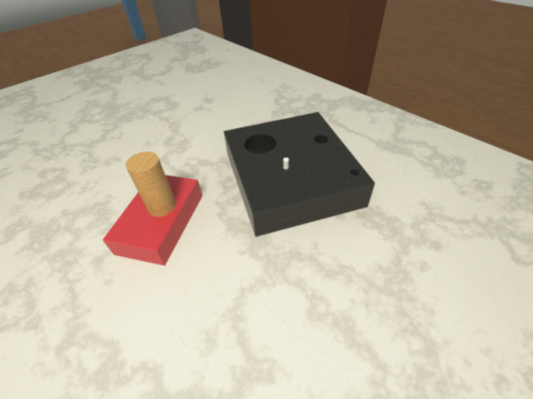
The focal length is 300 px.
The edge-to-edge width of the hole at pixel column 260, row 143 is 3.4 cm.
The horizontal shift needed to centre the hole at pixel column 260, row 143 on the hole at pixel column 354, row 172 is 10.2 cm.
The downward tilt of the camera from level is 47 degrees.
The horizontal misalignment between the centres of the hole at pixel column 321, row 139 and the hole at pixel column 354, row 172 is 5.9 cm.
